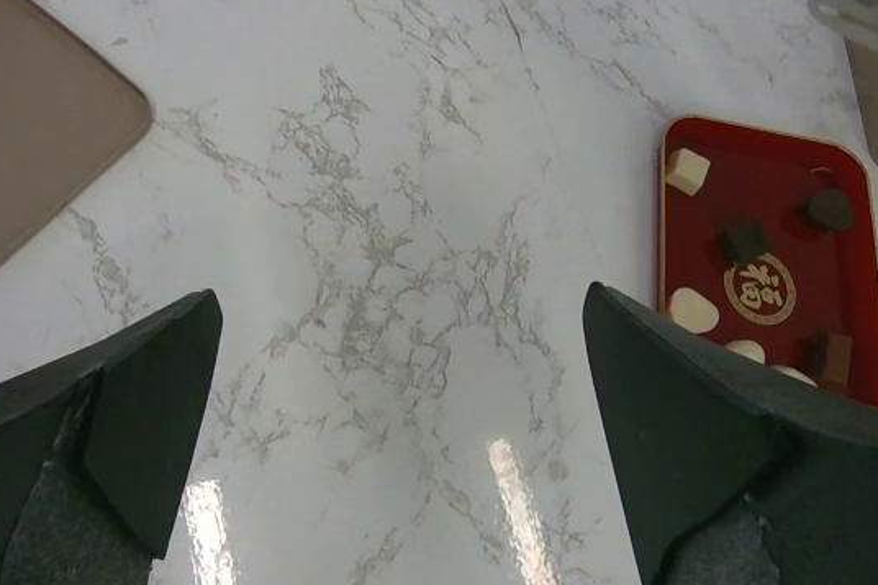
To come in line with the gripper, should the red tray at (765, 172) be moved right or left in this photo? left
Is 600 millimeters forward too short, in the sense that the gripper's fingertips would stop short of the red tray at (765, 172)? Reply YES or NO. NO
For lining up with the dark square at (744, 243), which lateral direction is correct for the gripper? right
